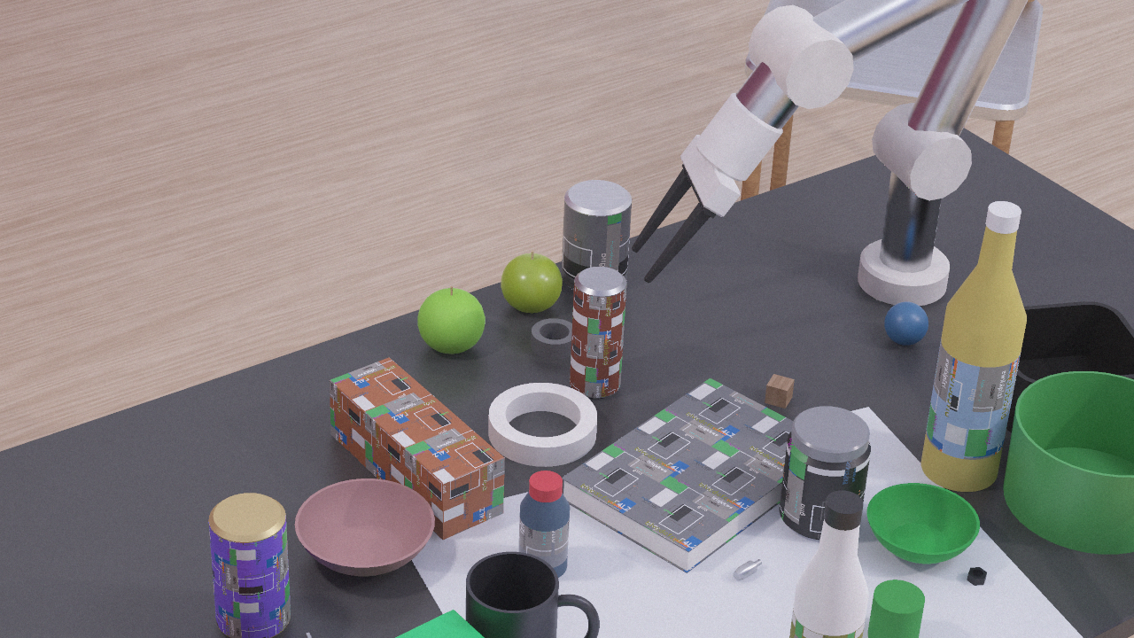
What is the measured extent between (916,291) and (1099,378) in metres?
0.294

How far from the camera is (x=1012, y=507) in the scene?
206.1cm

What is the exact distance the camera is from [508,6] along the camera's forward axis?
4.491 metres

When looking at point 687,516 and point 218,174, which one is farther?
point 218,174

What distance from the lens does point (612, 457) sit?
2068mm

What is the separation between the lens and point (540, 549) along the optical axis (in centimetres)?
193.2

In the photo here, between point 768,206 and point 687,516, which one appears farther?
point 768,206

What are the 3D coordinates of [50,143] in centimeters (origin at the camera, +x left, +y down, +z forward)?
(96.0, -32.5, 393.7)

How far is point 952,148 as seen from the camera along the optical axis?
2.259 metres

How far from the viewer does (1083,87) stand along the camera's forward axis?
14.037 feet

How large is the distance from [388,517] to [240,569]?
21.7cm

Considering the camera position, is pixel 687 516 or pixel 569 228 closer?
pixel 687 516

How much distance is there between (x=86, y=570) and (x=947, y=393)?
2.713 feet

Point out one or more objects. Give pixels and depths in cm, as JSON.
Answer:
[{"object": "jar", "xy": [822, 465], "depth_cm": 196.4}]

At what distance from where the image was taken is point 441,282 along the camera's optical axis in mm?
3595

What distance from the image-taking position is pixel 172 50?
13.996 feet

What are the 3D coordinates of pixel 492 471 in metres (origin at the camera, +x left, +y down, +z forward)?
(0.070, 0.144, 1.992)

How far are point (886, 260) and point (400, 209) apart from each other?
5.167 ft
